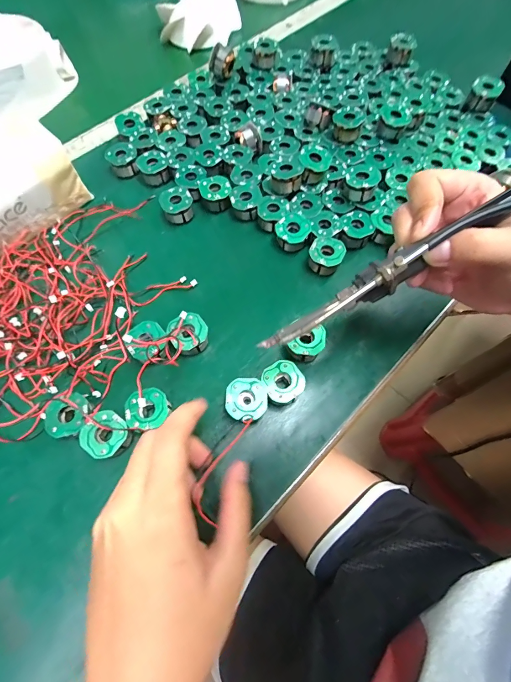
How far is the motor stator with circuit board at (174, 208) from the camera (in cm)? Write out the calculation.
Edges: (176, 185), (176, 225)
Real size ≈ 4.0 cm
Apparent size = 225 − 185 = 40 px
Focal length ≈ 330 px
Distance = focal length × real size / apparent size = 330 × 4.0 / 40 = 33.0 cm
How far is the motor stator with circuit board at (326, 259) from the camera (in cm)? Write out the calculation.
Edges: (326, 236), (326, 276)
Real size ≈ 3.7 cm
Apparent size = 276 − 236 = 40 px
Distance = focal length × real size / apparent size = 330 × 3.7 / 40 = 30.5 cm
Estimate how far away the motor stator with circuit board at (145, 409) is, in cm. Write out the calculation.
Edges: (124, 409), (171, 409)
Real size ≈ 3.6 cm
Apparent size = 171 − 124 = 47 px
Distance = focal length × real size / apparent size = 330 × 3.6 / 47 = 25.3 cm
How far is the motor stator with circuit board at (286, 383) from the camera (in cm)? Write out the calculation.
Edges: (270, 365), (294, 401)
Real size ≈ 3.3 cm
Apparent size = √((294 − 270)² + (401 − 365)²) = 43 px
Distance = focal length × real size / apparent size = 330 × 3.3 / 43 = 25.3 cm
